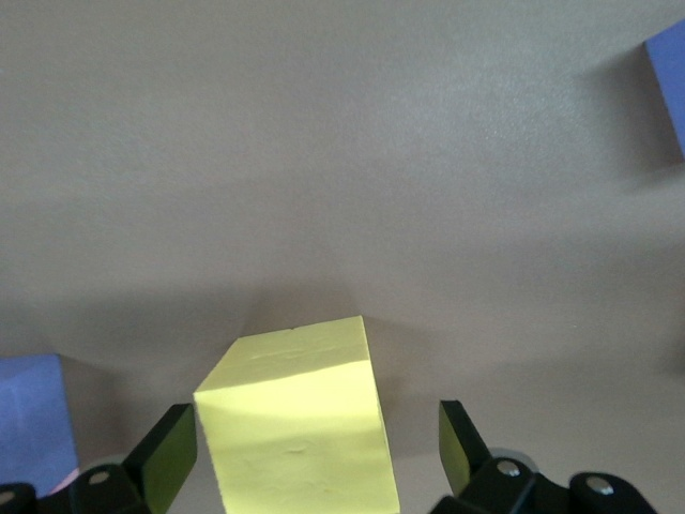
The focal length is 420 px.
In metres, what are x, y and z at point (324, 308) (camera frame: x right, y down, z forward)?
(-0.010, 0.024, 0.200)

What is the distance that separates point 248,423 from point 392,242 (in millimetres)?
101

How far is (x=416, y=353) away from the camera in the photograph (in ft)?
0.665

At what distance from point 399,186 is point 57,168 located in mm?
161

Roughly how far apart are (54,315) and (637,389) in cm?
28.9

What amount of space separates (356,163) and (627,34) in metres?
0.135

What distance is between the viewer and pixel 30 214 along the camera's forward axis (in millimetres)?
194

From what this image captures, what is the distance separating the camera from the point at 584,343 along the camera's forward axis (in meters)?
0.202

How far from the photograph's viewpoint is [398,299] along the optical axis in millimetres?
200

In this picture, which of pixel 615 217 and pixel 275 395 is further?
pixel 615 217

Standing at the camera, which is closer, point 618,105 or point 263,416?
point 263,416

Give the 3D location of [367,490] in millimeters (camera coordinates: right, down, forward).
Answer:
(8, 80, 141)

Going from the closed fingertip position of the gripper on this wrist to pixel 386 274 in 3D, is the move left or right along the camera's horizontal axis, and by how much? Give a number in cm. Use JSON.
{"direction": "right", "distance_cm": 3.1}

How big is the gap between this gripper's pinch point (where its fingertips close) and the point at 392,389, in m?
0.053

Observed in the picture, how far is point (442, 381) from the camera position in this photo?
0.670 feet

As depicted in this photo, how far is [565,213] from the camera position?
0.639 feet

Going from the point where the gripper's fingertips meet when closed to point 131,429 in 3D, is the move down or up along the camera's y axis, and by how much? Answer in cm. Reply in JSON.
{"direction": "down", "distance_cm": 2.6}

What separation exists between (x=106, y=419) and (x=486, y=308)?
0.644 feet

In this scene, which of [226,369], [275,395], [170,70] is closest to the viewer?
[275,395]

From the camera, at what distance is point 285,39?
0.611 ft

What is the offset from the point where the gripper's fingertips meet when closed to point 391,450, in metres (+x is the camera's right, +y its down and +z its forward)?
(0.034, 0.037, 0.045)

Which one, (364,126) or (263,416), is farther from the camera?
(364,126)

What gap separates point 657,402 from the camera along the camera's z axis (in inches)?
8.09

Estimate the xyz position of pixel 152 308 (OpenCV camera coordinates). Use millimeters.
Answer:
(-93, 24, 199)

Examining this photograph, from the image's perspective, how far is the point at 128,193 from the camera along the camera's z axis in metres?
0.194

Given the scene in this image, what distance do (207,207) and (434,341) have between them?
126 mm

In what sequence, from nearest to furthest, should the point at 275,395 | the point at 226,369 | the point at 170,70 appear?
the point at 275,395
the point at 226,369
the point at 170,70
